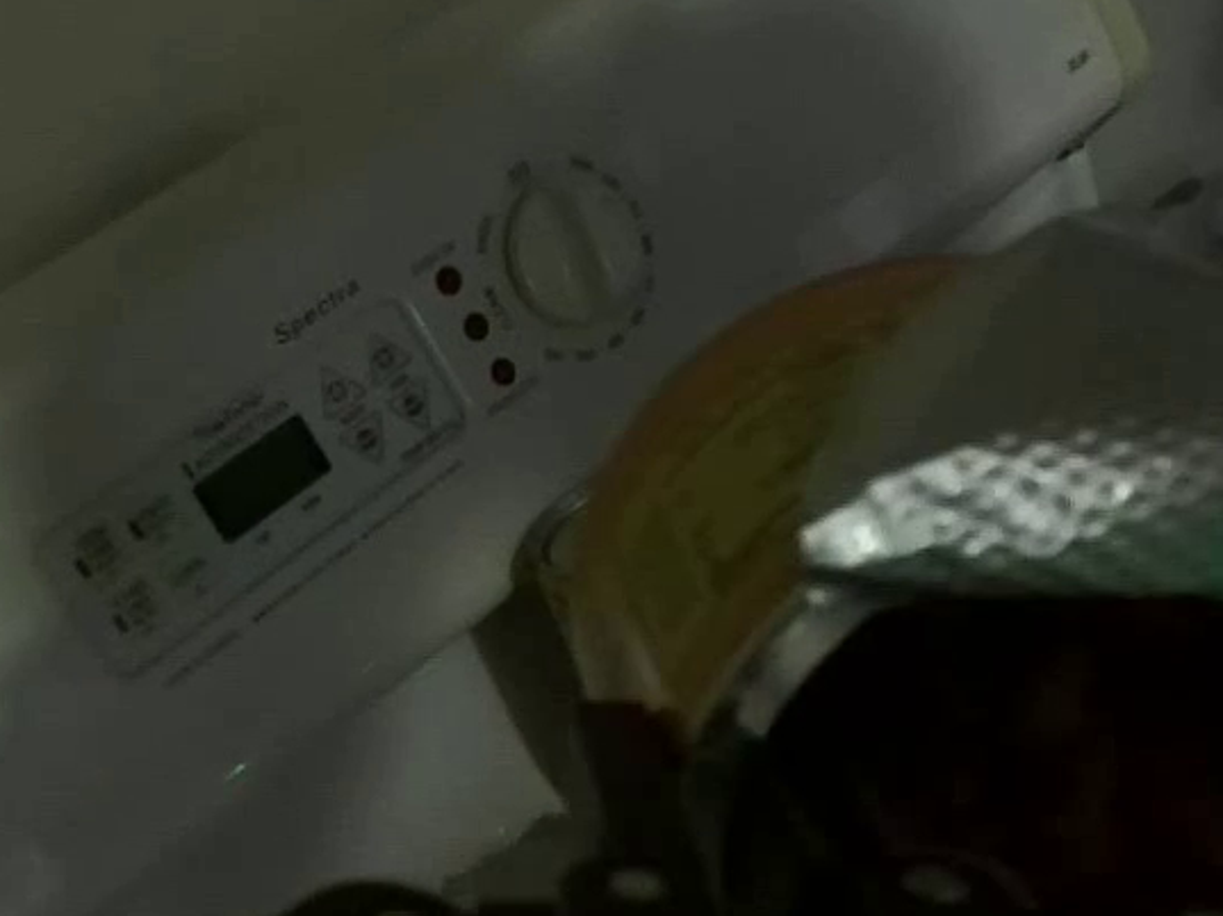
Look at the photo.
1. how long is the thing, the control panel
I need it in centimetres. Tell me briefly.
close to 14.8 centimetres
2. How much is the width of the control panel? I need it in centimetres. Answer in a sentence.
That'd be about 5.7 centimetres.
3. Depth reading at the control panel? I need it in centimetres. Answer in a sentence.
The camera is 52.8 centimetres from the control panel.
